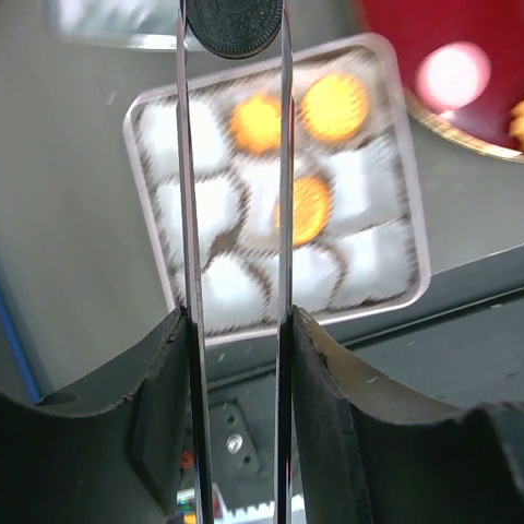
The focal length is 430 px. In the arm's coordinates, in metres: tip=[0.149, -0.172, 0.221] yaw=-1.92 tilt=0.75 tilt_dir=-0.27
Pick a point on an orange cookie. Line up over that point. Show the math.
Orange cookie: pixel (336, 103)
Going straight down, the gripper lands at: (261, 259)
Offset right in the picture: about 0.056 m
Offset up in the picture: about 0.116 m
Picture right, in the arm's axes = (cos(yaw), sin(yaw)) = (cos(-1.92), sin(-1.92)) = (-0.342, -0.940)
Picture up, in the arm's axes = (-sin(yaw), cos(yaw)) = (0.940, -0.342)
Move = offset right * picture right + offset up * picture up = 0.056 * (-0.342, -0.940) + 0.116 * (0.940, -0.342) = (0.090, -0.092) m
Target = tip + move = (0.149, -0.172) + (0.090, -0.092) = (0.239, -0.264) m
Length of the move = sqrt(0.090^2 + (-0.092)^2) = 0.129 m
Lined up already (within 0.02 m)? 0.129 >= 0.02, so no
